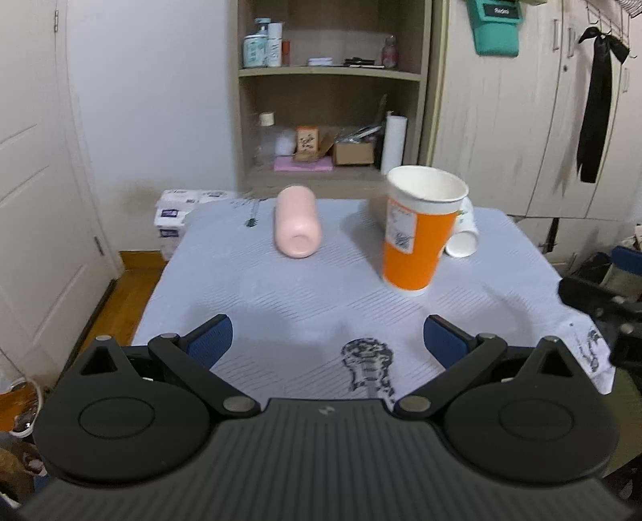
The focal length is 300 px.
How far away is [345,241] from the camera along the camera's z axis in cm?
42.9

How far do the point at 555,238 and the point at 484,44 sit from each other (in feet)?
2.48

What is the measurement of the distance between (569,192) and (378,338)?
0.97 meters

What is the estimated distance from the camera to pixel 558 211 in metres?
0.81

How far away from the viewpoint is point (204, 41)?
82.7 centimetres

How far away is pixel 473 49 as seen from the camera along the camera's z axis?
0.54m

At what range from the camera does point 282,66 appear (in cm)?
67.2

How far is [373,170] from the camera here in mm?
891

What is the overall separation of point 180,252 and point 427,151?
63.3cm

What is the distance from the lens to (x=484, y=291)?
1.139ft

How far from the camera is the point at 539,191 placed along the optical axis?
767mm

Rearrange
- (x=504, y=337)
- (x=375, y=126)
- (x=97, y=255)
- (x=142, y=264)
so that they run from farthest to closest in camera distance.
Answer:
1. (x=142, y=264)
2. (x=97, y=255)
3. (x=375, y=126)
4. (x=504, y=337)

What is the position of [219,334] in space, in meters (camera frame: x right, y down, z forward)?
(-0.046, 0.038, 0.122)

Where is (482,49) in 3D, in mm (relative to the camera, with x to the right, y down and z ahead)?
(378, -476, 524)

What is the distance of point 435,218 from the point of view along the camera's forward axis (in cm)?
26.8

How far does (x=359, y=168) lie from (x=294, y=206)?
55.9 centimetres

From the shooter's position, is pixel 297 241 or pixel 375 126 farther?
pixel 375 126

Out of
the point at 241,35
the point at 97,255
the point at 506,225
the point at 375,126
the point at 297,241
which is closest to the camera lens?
the point at 297,241

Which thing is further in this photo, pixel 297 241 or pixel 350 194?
pixel 350 194

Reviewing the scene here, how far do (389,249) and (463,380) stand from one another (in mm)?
260

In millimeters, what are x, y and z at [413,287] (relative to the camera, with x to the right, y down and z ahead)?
(102, 46, 332)

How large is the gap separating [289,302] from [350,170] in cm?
63.5

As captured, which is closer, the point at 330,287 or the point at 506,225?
the point at 330,287
